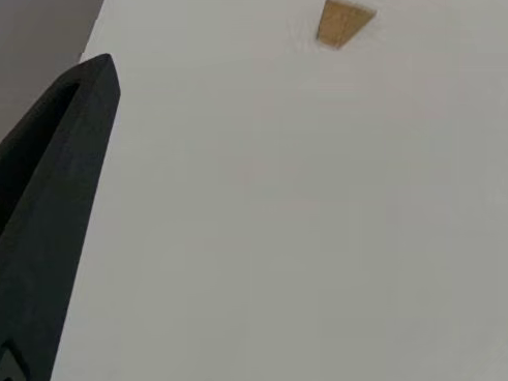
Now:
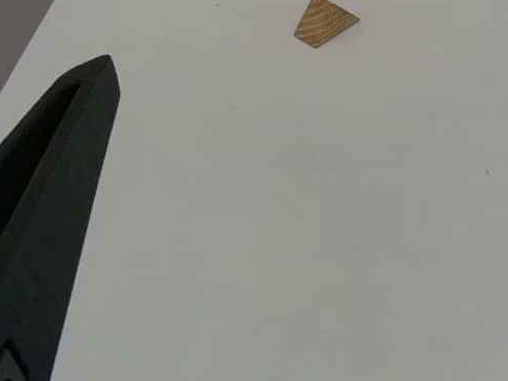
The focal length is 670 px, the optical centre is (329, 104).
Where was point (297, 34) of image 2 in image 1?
[317, 39]
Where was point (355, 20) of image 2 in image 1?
[370, 15]
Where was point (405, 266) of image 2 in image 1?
[450, 250]
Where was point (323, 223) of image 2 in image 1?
[365, 220]
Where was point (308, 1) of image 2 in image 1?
[323, 3]
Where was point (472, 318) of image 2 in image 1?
out of view
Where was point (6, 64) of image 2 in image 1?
hidden
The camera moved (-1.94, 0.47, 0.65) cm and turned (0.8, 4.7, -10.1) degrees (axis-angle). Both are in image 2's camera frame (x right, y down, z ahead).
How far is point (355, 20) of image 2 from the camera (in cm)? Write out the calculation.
Same point in image 1: (370, 15)
Lens distortion: small
Corrected for the turn = (370, 15) rotated by (-0.8, -4.7, 10.1) degrees = (329, 28)
Disparity in x = 329 − 355 = -26 px
Pixels from centre = 329 − 329 = 0 px
Depth = (focal length × move right − pixels from centre × move ahead) / disparity = (670 × (-1.94) − 0 × 0.65) / (-26) = (-1299.8 − 0) / (-26) = -1299.8 / (-26) = 50.0 cm
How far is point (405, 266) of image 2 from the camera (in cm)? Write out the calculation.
Same point in image 1: (450, 250)
Lens distortion: small
Corrected for the turn = (450, 250) rotated by (-0.8, -4.7, 10.1) degrees = (367, 272)
Disparity in x = 367 − 405 = -38 px
Pixels from centre = 367 − 329 = 38 px
Depth = (focal length × move right − pixels from centre × move ahead) / disparity = (670 × (-1.94) − 38 × 0.65) / (-38) = (-1299.8 − 24.7) / (-38) = -1324.5 / (-38) = 34.9 cm
